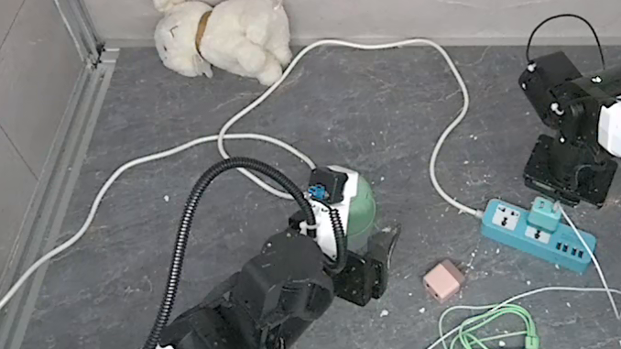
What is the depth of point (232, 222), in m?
1.000
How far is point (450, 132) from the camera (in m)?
1.100
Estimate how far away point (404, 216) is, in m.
1.013
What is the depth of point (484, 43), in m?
1.231
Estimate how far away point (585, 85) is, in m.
0.679
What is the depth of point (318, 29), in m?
1.247
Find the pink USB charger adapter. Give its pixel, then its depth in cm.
(441, 280), 92.0 cm
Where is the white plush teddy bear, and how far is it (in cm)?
(239, 35), 112.3 cm
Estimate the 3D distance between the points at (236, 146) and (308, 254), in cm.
51.9
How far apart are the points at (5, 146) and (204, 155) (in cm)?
29.3
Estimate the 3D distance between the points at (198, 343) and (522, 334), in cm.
47.5
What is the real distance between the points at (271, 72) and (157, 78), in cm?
21.4
